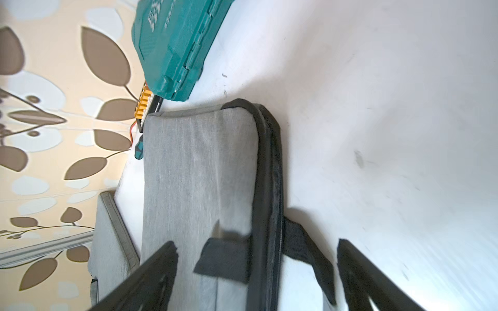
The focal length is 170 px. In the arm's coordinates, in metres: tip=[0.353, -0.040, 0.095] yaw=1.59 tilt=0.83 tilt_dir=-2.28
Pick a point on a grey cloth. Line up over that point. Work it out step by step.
Grey cloth: at (199, 144)
Spot straight below the gripper: (314, 214)
Offset right in the image ≈ -0.135 m
Offset up in the image ≈ 0.070 m
Image right, in the arm's axes = (cos(yaw), sin(yaw)) = (cos(1.59), sin(1.59)) = (-0.019, 1.000)
Image up, in the arm's axes = (-sin(yaw), cos(yaw)) = (-1.000, -0.019)
Move = offset right × image right + offset up × image up = -0.135 × (-0.019, 1.000) + 0.070 × (-1.000, -0.019) = (-0.067, -0.136) m
Target = tip + move = (0.353, -0.040) + (-0.067, -0.136) = (0.286, -0.176) m
Distance to move = √((-0.067)² + (-0.136)²) = 0.152 m
Lined up to begin with (within 0.02 m)? 0.152 ≥ 0.02, so no
